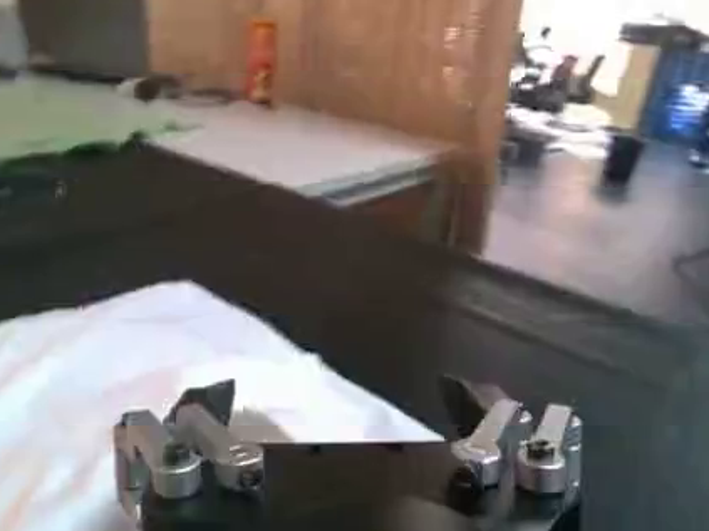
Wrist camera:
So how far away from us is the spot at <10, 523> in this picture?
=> Somewhere near 217 millimetres.
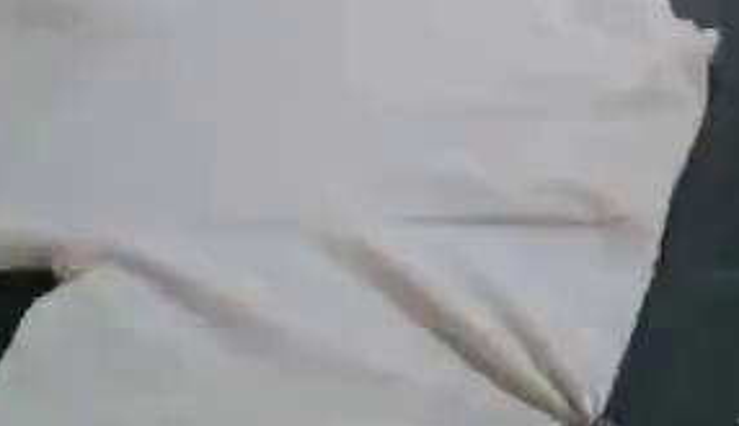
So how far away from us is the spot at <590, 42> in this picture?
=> Somewhere near 404 millimetres.
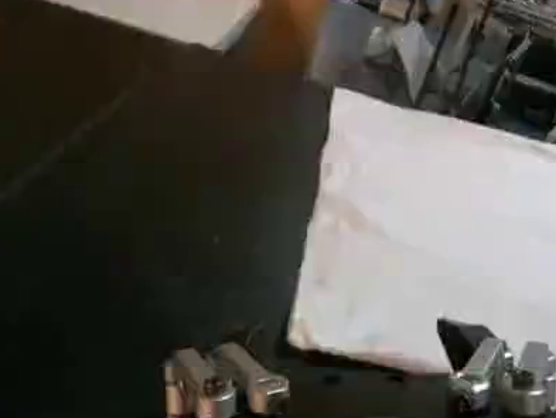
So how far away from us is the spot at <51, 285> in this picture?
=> Somewhere near 271 millimetres.
